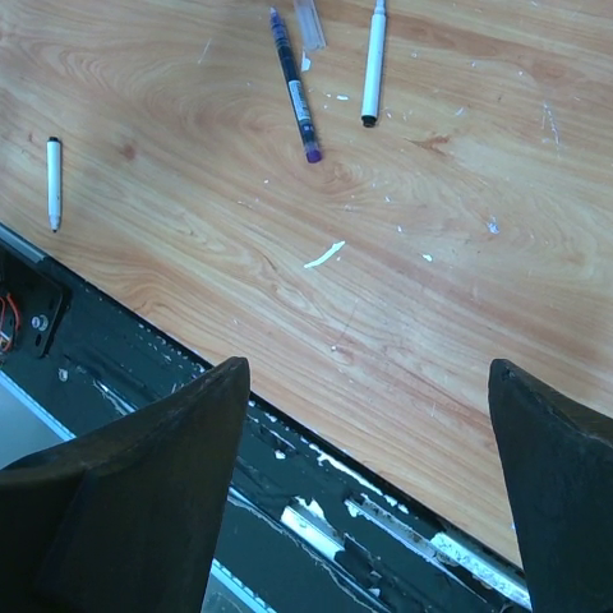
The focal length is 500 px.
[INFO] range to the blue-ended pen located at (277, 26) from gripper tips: 30.0 centimeters.
